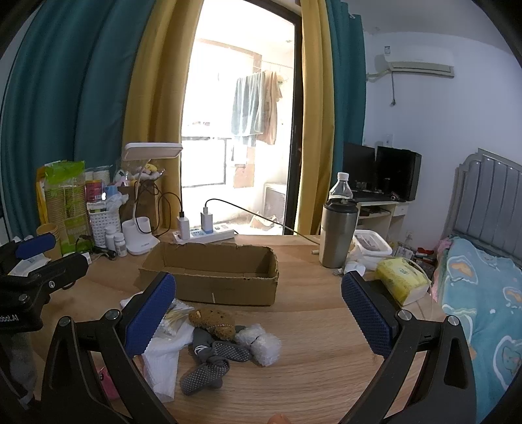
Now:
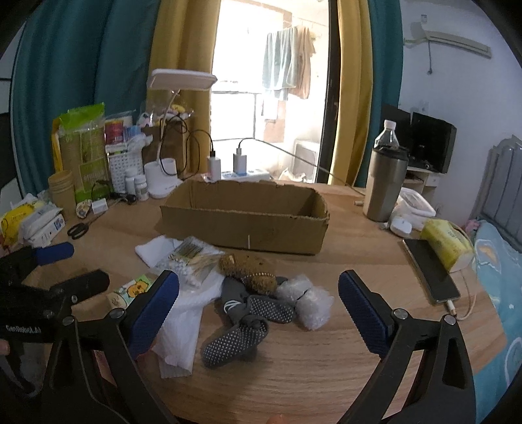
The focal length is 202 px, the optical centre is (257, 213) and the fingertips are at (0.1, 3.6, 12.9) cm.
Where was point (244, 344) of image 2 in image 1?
[211, 377]
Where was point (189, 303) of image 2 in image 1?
[167, 348]
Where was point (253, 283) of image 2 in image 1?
[216, 332]
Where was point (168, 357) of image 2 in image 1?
[155, 386]
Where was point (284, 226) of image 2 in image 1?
[240, 285]
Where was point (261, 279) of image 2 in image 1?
[222, 329]
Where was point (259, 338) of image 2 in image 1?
[222, 373]
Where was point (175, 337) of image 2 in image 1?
[158, 372]
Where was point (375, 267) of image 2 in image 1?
[325, 312]
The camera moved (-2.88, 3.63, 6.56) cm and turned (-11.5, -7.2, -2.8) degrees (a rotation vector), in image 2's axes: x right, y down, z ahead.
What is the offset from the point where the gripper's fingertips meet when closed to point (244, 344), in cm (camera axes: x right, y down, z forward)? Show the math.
In image 1: (211, 377)
Lens distortion: too large to triangulate
Estimated depth: about 16.1 cm
Right of the camera: about -1.3 cm
Down from the camera: about 12.5 cm
From the fingertips = (right, down, depth) - fingertips = (-1.3, 12.5, 16.1) - (0.1, 3.6, 12.9) = (-1.4, 8.9, 3.2) cm
Between the fingers? no
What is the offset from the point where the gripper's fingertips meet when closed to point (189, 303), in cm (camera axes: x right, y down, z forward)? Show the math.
In image 1: (167, 348)
Lens distortion: too large to triangulate
Estimated depth: about 18.5 cm
Right of the camera: about -7.0 cm
Down from the camera: about 9.3 cm
From the fingertips = (right, down, depth) - fingertips = (-7.0, 9.3, 18.5) - (0.1, 3.6, 12.9) = (-7.1, 5.7, 5.6) cm
Between the fingers? no
